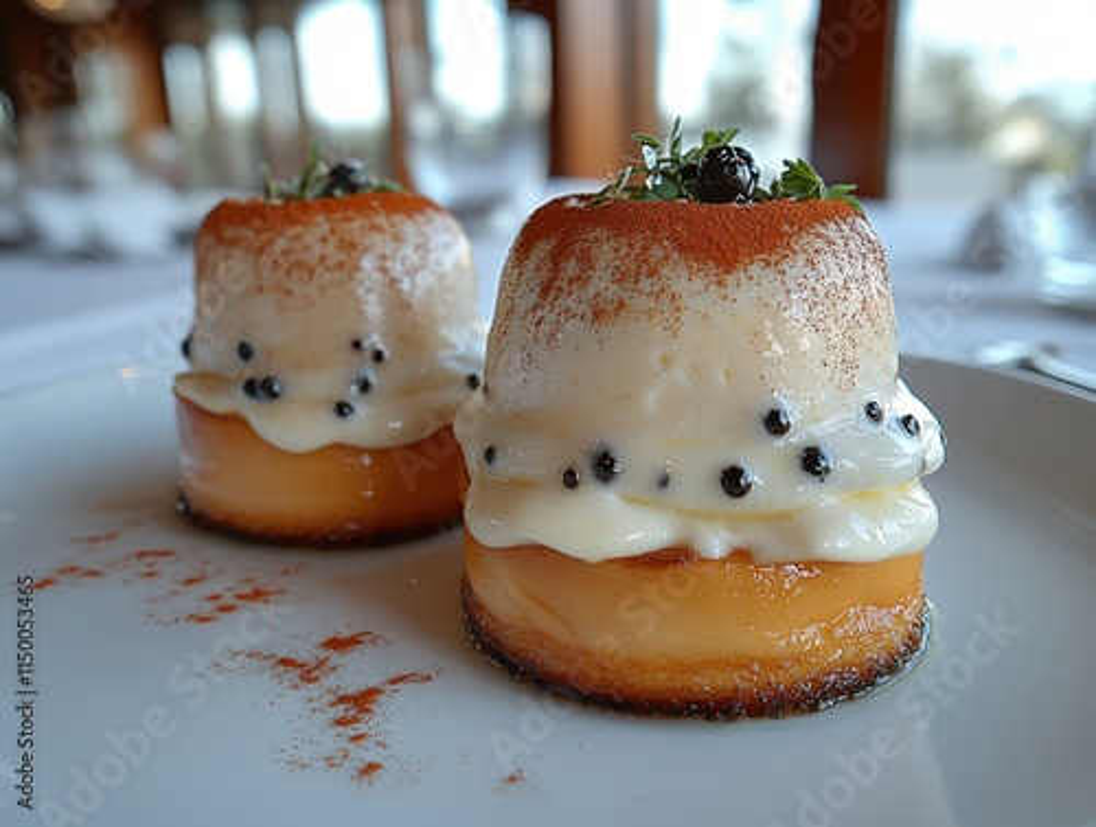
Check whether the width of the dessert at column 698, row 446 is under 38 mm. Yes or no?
No.
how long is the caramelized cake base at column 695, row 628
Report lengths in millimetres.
Approx. 62 mm.
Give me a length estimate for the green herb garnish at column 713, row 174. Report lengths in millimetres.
Approx. 35 mm.
